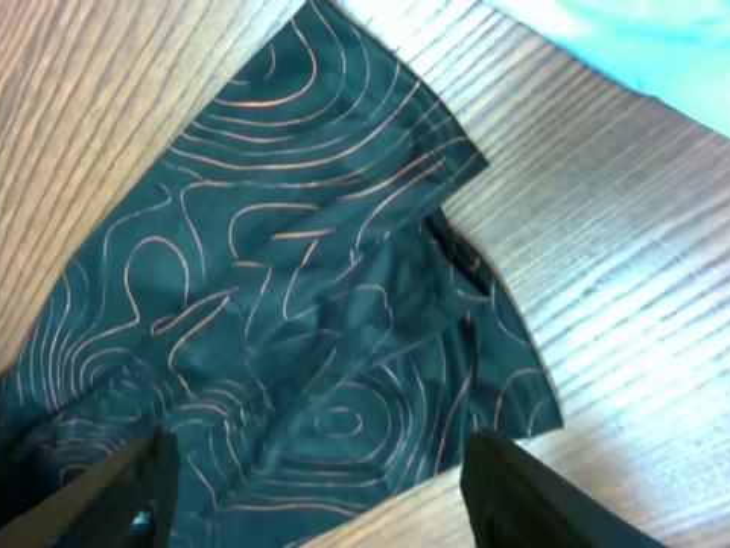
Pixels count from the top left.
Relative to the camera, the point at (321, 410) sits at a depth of 30.3 cm.
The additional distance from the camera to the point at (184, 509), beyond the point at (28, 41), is 11.3 cm.
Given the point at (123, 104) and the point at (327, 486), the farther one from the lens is the point at (327, 486).
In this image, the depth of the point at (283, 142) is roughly 24.3 cm.
